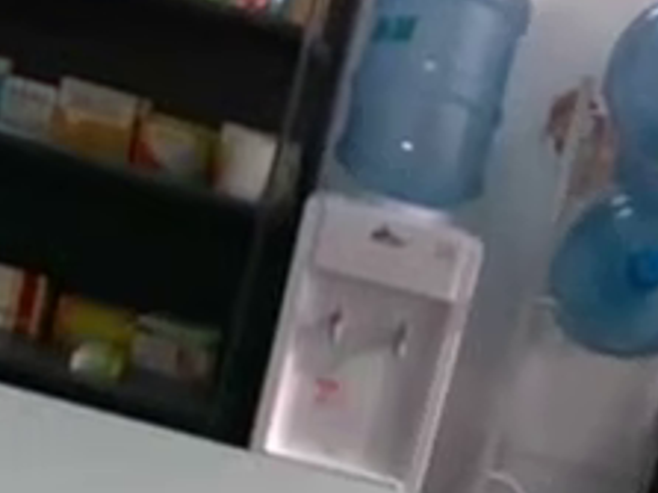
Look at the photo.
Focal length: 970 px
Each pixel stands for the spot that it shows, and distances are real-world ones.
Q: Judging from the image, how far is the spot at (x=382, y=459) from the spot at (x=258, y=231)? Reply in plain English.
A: Best guess: 44 cm.
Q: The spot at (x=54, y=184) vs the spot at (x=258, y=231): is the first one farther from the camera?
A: Yes.
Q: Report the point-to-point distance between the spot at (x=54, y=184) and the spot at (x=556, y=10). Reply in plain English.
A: Somewhere around 104 cm.
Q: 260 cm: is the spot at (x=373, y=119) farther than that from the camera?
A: No.
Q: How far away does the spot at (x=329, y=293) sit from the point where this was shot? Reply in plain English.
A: It's roughly 160 cm from the lens.
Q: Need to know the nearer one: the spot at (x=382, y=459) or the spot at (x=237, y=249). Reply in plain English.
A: The closer one is the spot at (x=382, y=459).
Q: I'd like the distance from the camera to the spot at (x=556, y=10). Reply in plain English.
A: It's 186 cm away.
